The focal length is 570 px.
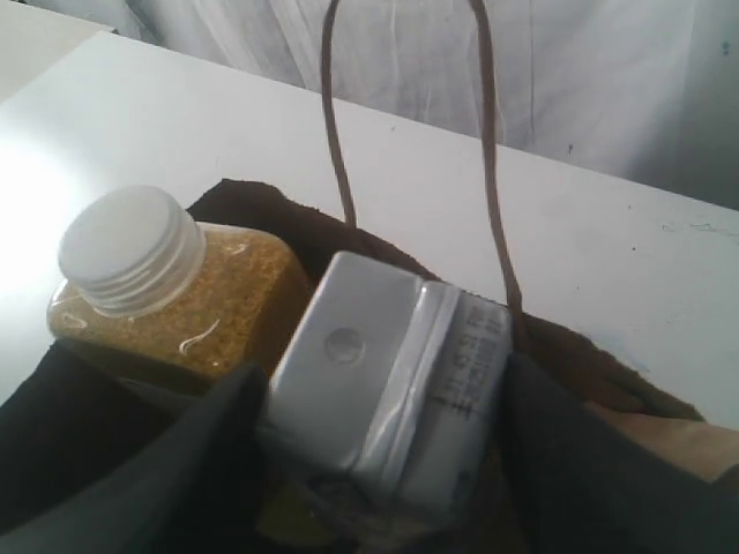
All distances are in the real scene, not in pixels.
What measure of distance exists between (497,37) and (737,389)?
434mm

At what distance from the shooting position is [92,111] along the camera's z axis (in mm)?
847

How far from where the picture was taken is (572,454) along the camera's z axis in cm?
7.4

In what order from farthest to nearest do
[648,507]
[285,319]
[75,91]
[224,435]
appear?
[75,91], [285,319], [224,435], [648,507]

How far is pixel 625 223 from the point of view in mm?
507

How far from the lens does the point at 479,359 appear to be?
0.096m

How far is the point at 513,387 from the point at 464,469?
0.016m

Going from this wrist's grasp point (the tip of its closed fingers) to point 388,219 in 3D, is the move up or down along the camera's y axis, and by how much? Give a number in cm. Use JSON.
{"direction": "up", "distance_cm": 6.5}

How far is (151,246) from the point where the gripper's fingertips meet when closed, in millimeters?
91

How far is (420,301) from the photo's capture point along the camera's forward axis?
0.331 feet

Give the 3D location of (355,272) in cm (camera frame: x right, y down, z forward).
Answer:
(-0.2, 0.4, 10.3)

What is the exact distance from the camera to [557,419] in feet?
0.268

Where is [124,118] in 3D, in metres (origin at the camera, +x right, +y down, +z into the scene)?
(-0.347, -0.190, 0.815)

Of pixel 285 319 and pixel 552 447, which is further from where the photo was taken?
pixel 285 319

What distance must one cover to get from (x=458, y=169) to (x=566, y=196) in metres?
0.117

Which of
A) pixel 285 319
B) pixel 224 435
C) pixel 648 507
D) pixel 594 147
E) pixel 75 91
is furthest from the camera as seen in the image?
pixel 75 91

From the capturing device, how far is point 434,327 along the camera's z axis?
97 millimetres

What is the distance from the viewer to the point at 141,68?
2.942 ft

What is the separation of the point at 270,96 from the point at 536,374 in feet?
2.394

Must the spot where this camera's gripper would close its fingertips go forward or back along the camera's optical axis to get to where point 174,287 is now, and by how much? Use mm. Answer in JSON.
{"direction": "forward", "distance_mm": 63}

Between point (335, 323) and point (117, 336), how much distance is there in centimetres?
11.9

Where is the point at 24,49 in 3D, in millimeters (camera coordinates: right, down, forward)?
(-625, -370, 1046)

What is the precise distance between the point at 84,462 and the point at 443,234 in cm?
38.0

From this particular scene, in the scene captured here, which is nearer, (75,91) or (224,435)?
(224,435)

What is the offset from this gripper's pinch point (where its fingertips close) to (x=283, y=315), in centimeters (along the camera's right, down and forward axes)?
(-2.9, -0.9, 7.9)

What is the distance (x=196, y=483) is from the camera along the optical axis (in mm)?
72

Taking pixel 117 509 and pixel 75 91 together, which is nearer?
pixel 117 509
